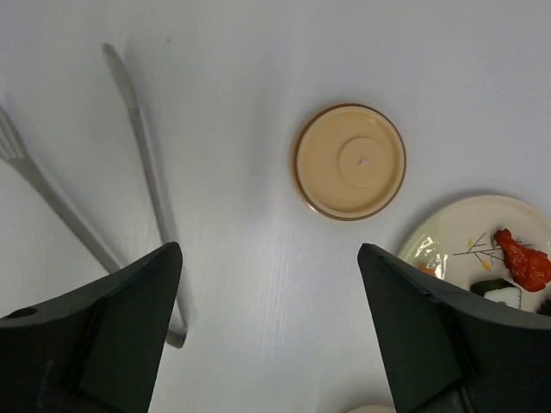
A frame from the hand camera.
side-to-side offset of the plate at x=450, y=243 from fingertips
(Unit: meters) It's 0.180 meters to the right.
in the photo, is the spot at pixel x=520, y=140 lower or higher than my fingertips The spot at pixel x=520, y=140 is higher in the photo.
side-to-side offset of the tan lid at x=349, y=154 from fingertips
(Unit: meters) It's 0.069 meters to the right.
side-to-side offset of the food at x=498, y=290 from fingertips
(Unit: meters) It's 0.221 meters to the right.
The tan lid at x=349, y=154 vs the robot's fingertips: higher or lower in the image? In the image, the tan lid at x=349, y=154 appears higher than the robot's fingertips.
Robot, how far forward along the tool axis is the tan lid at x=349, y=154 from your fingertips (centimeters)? Around 16.5 centimeters to go.
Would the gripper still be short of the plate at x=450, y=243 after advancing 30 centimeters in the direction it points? no
